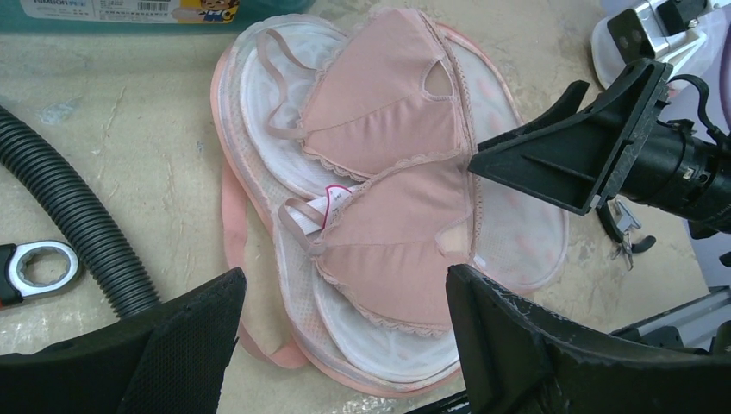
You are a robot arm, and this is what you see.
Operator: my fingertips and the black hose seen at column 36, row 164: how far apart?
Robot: Measured from the fingertips, the black hose seen at column 36, row 164 is 20.0 centimeters away.
